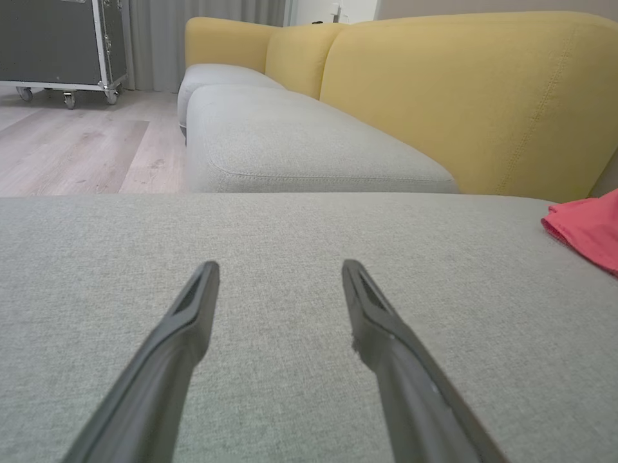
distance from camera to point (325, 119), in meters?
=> Approx. 0.868 m
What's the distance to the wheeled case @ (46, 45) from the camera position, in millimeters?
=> Approx. 1790 mm
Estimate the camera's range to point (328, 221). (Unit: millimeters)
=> Approx. 310 mm
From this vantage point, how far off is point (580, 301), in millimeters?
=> Approx. 259 mm
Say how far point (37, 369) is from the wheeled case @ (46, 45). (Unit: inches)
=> Approx. 100.7 in
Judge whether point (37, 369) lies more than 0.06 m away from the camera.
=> Yes
